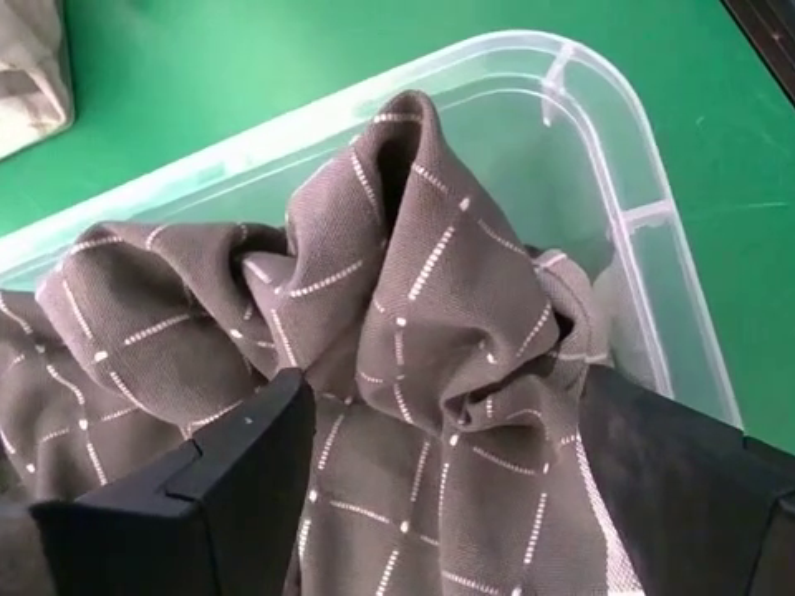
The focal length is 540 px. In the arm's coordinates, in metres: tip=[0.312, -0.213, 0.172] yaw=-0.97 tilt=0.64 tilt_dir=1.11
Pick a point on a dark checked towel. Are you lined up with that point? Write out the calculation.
Dark checked towel: at (408, 315)
Where the gripper would land if it went straight down: (485, 400)
Error right in the image ≈ -0.012 m
Error up in the image ≈ 0.020 m
Image right, in the arm's axes = (cos(yaw), sin(yaw)) = (cos(-0.97), sin(-0.97)) = (0.565, -0.825)
Image up, in the arm's axes = (-sin(yaw), cos(yaw)) = (0.825, 0.565)
Move = error right × image right + error up × image up = -0.012 × (0.565, -0.825) + 0.020 × (0.825, 0.565) = (0.010, 0.021) m
Target = tip + move = (0.312, -0.213) + (0.010, 0.021) = (0.322, -0.192) m
Distance to move = √(0.010² + 0.021²) = 0.023 m
Lined up (within 0.02 m)? 0.023 ≥ 0.02, so no
